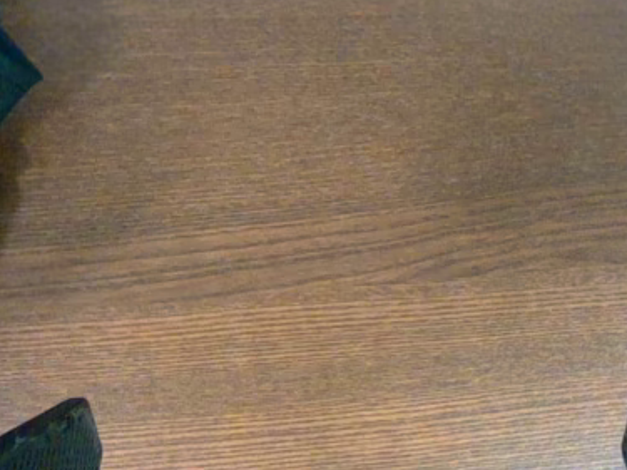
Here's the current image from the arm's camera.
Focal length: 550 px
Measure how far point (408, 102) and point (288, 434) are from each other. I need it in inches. 6.7in
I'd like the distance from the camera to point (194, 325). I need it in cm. 24.8cm
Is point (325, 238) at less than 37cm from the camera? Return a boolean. True
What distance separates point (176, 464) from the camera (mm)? 233mm
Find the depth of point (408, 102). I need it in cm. 27.7cm
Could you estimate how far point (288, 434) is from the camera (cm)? 23.6cm
